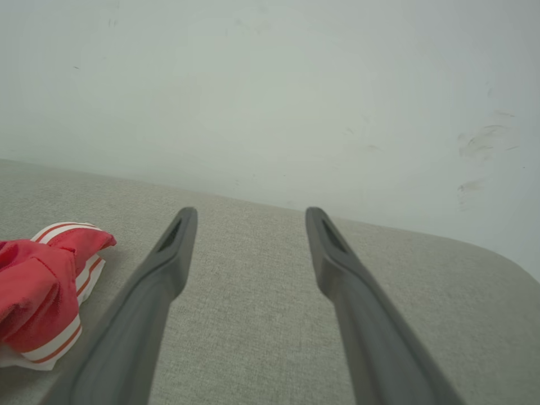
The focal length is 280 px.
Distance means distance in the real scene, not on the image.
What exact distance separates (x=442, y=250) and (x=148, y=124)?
603 millimetres

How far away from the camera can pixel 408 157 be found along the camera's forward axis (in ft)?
1.837

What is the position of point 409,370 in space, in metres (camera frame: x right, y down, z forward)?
(0.027, 0.033, 0.055)

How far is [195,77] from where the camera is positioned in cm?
53.9

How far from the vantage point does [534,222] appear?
1.935ft

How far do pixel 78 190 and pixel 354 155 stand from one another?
19.89 inches

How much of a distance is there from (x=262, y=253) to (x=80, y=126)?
59.2cm

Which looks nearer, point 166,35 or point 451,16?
point 451,16

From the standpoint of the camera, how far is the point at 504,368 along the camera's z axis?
0.798 ft

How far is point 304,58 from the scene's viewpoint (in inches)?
19.73

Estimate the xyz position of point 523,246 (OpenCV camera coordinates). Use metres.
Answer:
(0.552, 0.096, 0.618)

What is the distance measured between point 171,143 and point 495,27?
2.063ft

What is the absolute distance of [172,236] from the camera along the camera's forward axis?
3.64 inches

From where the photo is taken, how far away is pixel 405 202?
0.605 meters

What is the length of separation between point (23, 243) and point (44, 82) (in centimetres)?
58.8

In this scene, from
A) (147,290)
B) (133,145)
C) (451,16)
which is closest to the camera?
(147,290)

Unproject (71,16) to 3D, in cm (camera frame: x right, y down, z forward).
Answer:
(-40.7, -38.2, 51.4)

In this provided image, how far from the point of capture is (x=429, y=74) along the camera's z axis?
0.490 metres

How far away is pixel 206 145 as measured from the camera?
602mm

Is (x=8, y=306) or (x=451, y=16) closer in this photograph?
(x=8, y=306)

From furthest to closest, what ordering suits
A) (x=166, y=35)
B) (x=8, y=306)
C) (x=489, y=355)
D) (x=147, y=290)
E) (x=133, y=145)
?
(x=133, y=145) > (x=166, y=35) > (x=489, y=355) > (x=8, y=306) > (x=147, y=290)

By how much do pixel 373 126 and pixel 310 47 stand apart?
189 millimetres

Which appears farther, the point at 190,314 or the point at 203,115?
the point at 203,115
